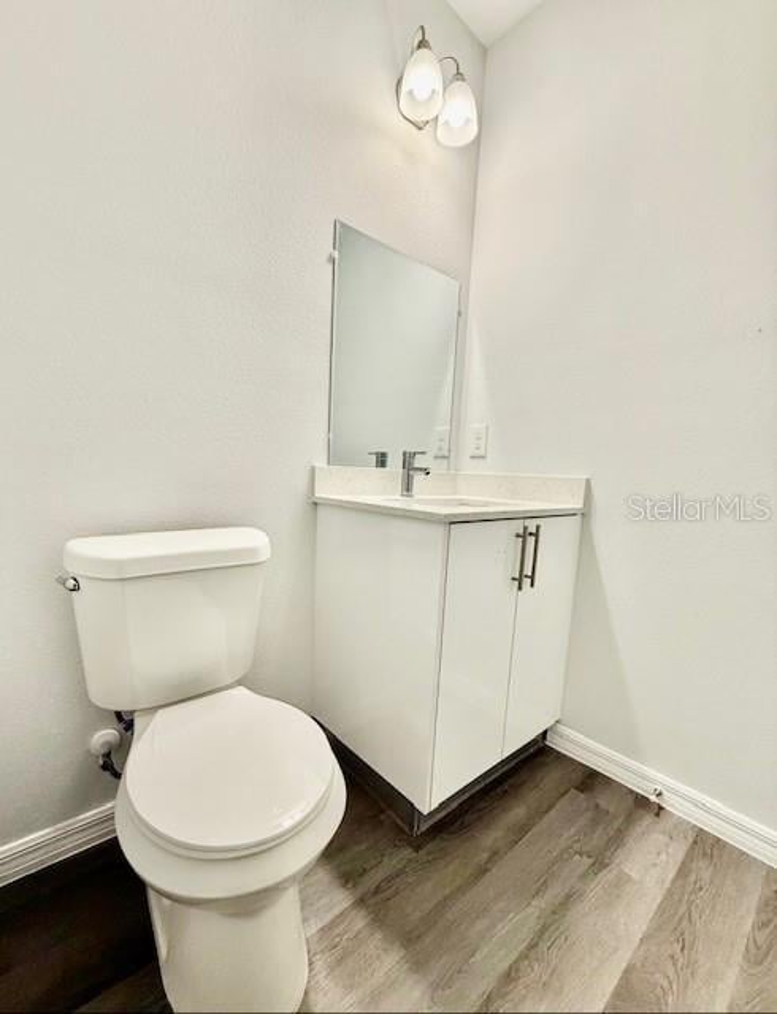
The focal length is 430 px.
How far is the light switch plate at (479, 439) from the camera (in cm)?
169.6
